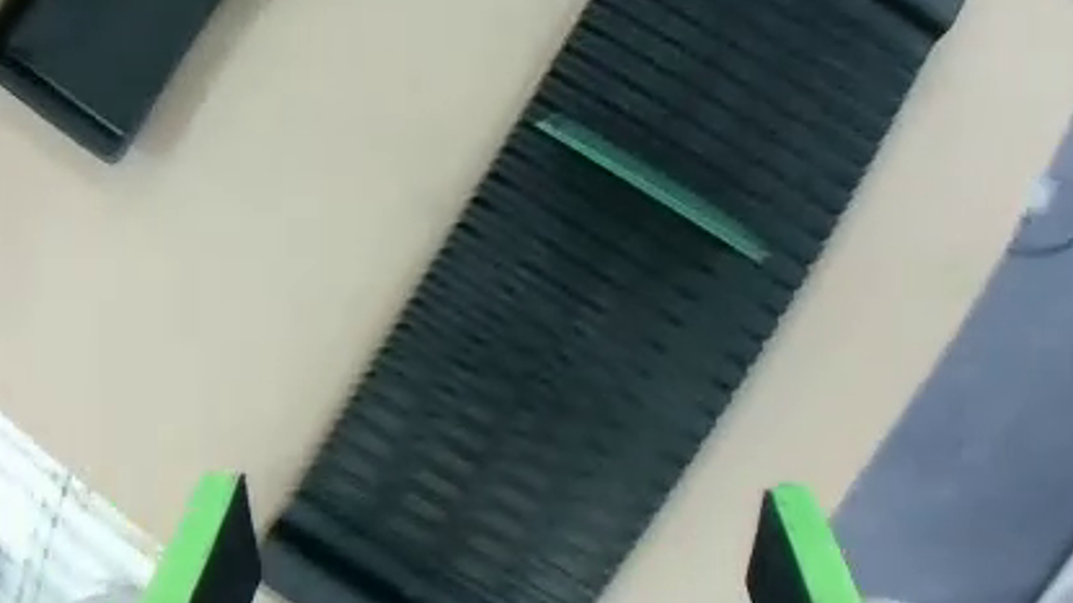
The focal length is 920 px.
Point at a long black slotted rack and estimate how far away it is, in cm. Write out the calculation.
Location: (632, 270)
Edge pixels: (475, 197), (752, 363)
Span in pixels = sqrt((752 - 475)^2 + (363 - 197)^2) = 323 px
Physical span: about 17.4 cm
Depth = focal length * physical span / span in pixels = 920 * 17.4 / 323 = 49.6 cm
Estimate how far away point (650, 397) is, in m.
0.48
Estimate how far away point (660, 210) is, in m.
0.48
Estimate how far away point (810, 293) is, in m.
0.49
